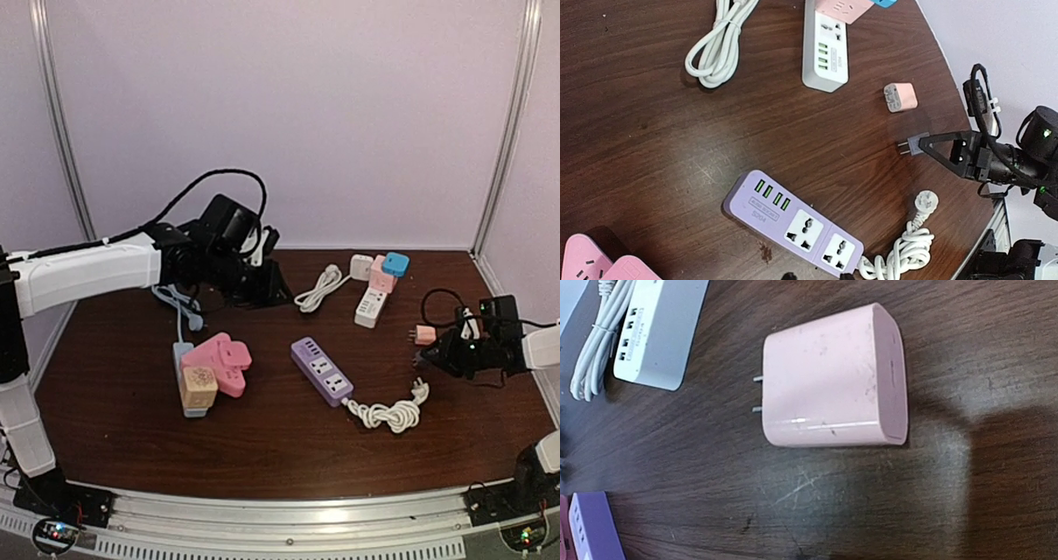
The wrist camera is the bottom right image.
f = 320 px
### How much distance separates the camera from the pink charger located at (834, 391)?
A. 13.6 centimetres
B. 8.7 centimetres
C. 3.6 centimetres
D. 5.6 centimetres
B

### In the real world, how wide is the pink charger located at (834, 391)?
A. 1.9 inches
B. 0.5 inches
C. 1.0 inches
A

